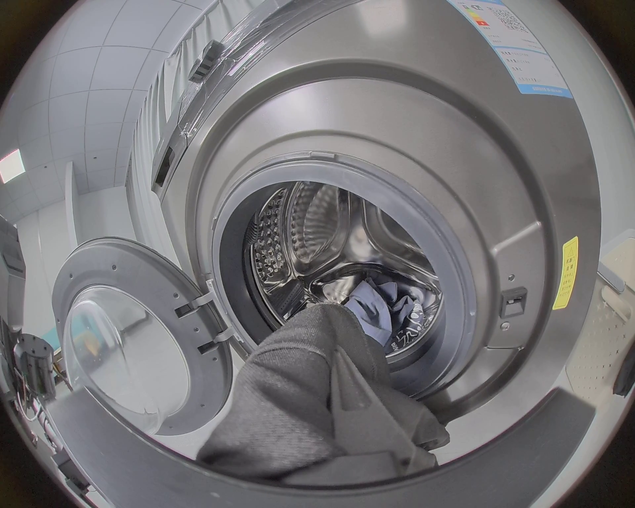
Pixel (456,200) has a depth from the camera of 9 cm.
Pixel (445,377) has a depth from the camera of 12 cm.
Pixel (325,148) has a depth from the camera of 12 cm.
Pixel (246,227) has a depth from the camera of 24 cm.
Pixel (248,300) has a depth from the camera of 29 cm.
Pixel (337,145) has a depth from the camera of 11 cm.
